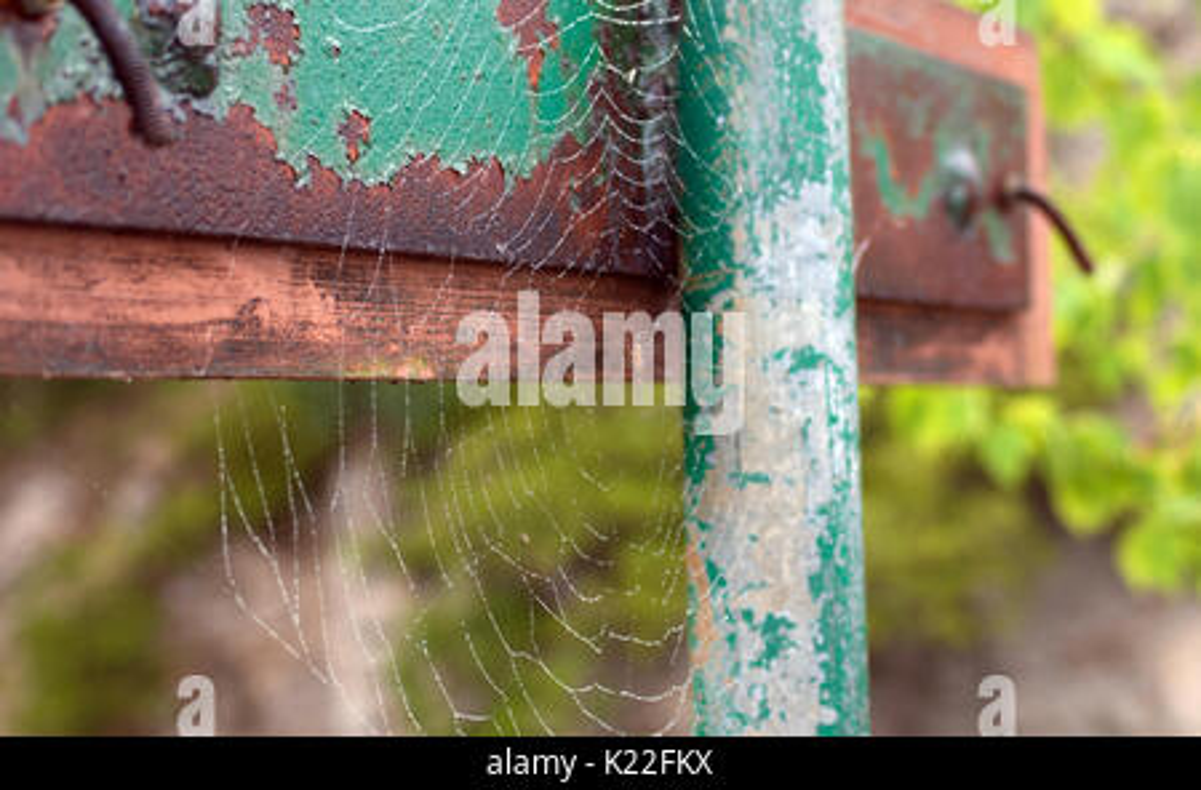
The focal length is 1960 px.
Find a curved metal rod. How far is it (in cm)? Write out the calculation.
Pixel: (1055, 220)
Edge pixels: (1015, 185), (1095, 265)
Size in the image = sqrt((1095 - 1015)^2 + (265 - 185)^2) = 113 px
True size: about 3.2 cm
Distance from the camera = focal length * true size / size in the image = 1960 * 3.2 / 113 = 55.5 cm
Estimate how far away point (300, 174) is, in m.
0.38
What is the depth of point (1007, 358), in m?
0.57
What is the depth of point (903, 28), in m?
0.53
